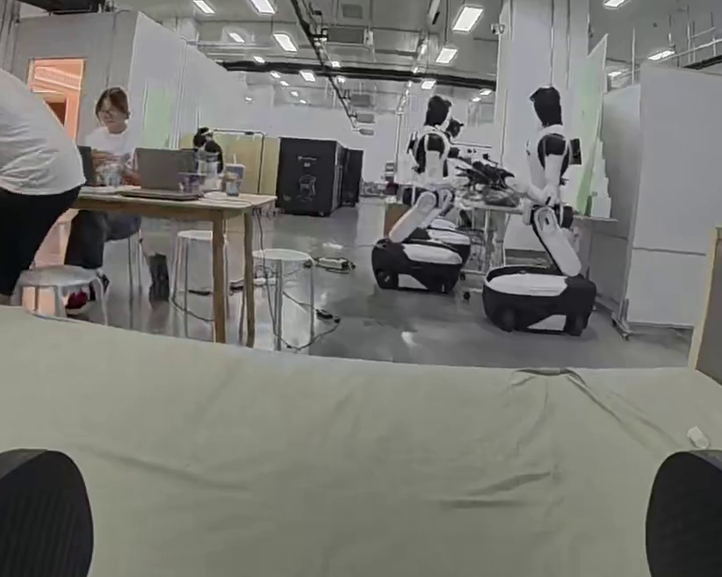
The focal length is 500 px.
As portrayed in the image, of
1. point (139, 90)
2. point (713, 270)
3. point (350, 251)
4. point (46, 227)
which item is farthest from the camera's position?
point (139, 90)

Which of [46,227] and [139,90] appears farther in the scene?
[139,90]

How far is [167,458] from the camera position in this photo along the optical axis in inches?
27.23

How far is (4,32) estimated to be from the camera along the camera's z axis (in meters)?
5.646

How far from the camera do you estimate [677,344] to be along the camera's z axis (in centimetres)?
277.0

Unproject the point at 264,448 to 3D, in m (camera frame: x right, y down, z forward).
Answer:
(-0.150, 0.254, 0.761)

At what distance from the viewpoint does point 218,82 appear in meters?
7.640

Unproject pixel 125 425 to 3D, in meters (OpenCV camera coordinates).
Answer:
(-0.385, 0.236, 0.756)

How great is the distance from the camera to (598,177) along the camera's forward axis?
3421mm

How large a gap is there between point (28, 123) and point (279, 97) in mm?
7057

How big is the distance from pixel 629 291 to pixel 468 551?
290.7 cm

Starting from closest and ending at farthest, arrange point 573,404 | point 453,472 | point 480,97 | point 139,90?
point 453,472, point 573,404, point 139,90, point 480,97

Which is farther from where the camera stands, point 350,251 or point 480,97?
point 480,97

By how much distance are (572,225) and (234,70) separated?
6.673m

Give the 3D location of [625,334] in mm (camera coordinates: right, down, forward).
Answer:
(1695, 341, 2943)

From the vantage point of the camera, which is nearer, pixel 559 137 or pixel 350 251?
pixel 559 137

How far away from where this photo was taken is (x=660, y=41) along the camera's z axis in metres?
6.851

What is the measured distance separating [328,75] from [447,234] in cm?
471.1

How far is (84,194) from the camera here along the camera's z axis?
1856mm

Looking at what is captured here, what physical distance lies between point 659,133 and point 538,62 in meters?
3.176

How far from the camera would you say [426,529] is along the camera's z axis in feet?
1.971

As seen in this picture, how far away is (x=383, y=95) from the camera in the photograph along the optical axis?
7.913 metres

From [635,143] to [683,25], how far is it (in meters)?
6.319
